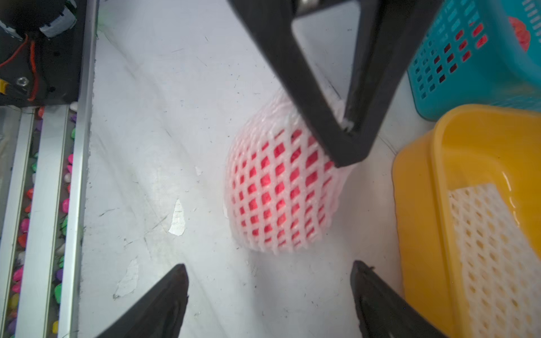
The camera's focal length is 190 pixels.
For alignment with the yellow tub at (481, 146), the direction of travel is right.
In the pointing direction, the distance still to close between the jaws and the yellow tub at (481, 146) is 133 millimetres.
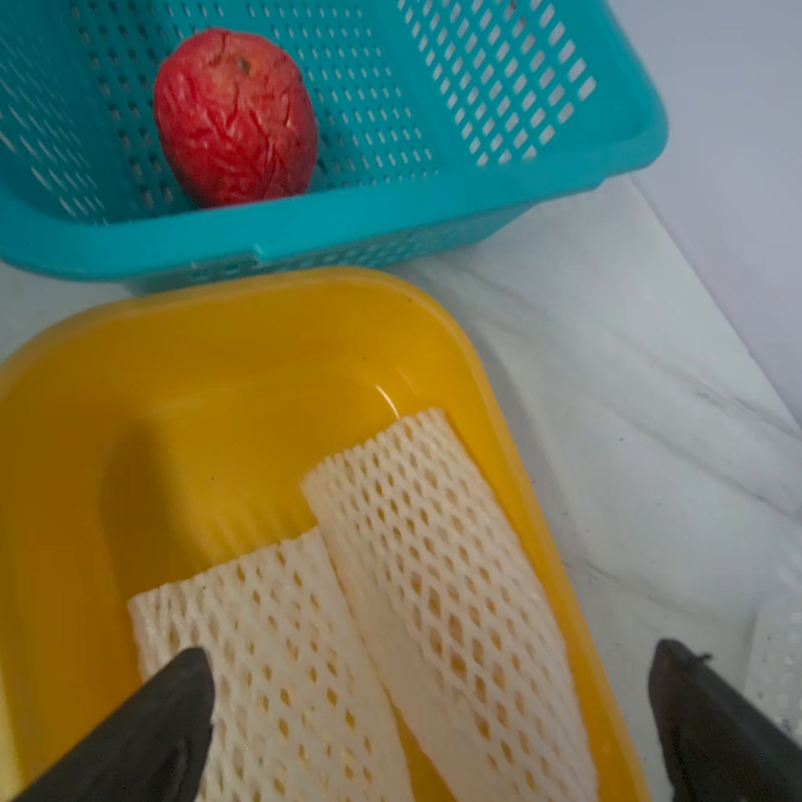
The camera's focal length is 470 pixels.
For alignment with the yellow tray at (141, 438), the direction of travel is left.
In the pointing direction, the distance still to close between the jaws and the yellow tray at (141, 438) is 101 millimetres.
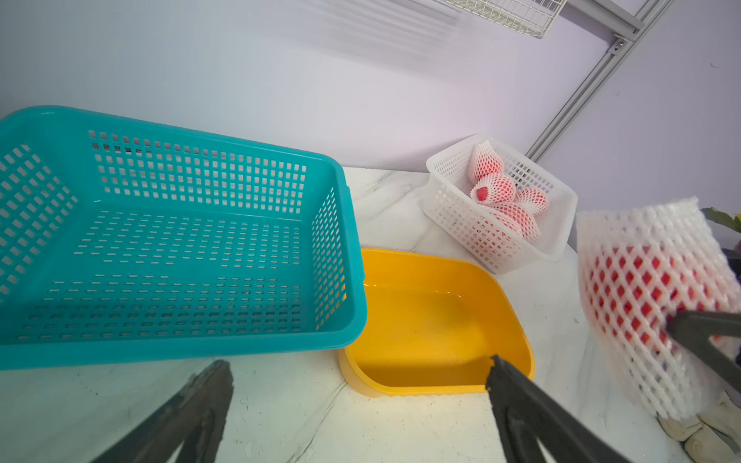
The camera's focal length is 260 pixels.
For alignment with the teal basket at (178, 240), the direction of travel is left.
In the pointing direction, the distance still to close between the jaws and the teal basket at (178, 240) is 238 millimetres.
